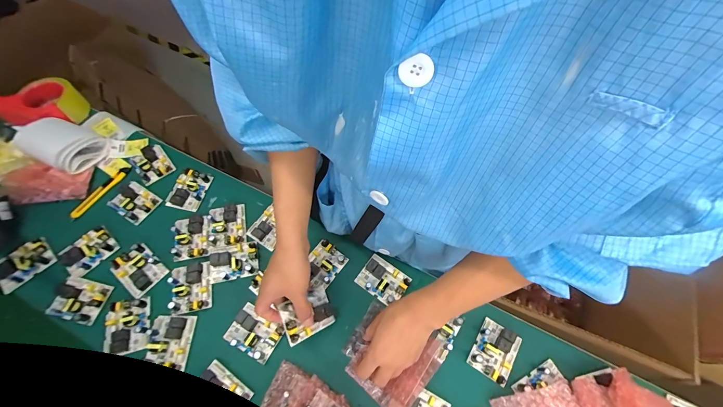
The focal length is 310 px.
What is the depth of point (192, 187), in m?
0.59
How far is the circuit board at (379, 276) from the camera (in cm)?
52.2
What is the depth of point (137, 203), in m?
0.58
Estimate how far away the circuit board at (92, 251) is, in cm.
53.6
